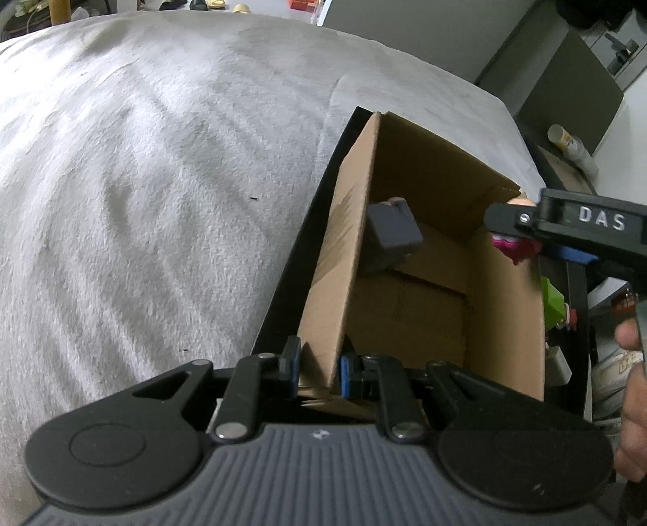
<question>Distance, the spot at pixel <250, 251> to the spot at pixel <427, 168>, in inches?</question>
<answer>Roughly 6 in in a straight line.</answer>
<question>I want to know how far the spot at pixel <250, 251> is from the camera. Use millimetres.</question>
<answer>The camera is 217 mm from the spot at pixel <250, 251>.</answer>
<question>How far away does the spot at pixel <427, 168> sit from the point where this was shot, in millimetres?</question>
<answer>The spot at pixel <427, 168> sits about 214 mm away.</answer>
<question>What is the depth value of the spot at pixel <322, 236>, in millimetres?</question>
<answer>Looks like 223 mm.</answer>
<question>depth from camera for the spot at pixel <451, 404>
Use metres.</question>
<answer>Roughly 0.07 m.</answer>
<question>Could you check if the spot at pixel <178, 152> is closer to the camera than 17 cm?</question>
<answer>no</answer>
